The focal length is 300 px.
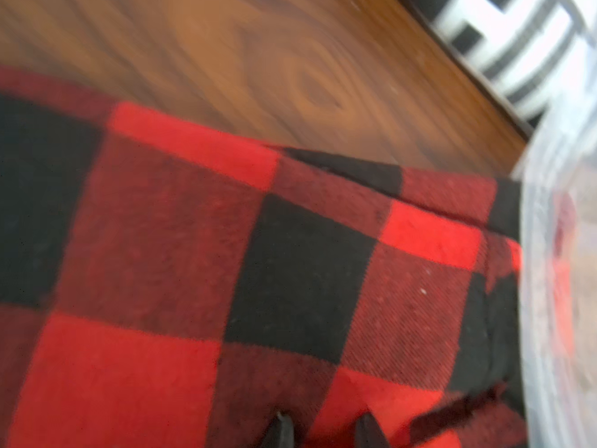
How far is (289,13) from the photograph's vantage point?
0.112 meters

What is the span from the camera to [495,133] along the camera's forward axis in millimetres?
140

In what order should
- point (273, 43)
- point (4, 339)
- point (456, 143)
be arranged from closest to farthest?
point (4, 339)
point (273, 43)
point (456, 143)

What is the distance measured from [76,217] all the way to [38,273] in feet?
0.051

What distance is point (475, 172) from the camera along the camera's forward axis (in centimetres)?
13.4

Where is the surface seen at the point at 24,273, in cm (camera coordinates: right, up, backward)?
(-6.8, -1.2, -7.9)

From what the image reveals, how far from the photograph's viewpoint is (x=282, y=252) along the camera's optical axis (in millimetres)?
96

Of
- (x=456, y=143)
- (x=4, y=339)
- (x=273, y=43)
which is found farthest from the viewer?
(x=456, y=143)

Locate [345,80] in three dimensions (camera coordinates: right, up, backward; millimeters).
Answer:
(19, 52, -117)

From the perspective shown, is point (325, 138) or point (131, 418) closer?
point (131, 418)

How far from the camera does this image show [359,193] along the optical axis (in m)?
0.107

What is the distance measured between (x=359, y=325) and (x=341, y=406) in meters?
0.022

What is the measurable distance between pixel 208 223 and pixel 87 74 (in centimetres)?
5.1

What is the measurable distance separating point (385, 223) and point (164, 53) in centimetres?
8.8

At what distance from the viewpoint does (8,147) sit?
83 millimetres

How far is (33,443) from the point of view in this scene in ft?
0.242

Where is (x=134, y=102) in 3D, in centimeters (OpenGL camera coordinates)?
(-4.8, 3.3, -9.3)

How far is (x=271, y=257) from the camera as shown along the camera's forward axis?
9.5cm

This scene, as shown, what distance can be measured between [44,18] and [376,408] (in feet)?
0.460

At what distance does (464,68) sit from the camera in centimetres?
13.8

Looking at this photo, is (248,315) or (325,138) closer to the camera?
(248,315)

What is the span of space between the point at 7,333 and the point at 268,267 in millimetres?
65

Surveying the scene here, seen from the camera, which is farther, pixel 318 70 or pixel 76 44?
pixel 318 70
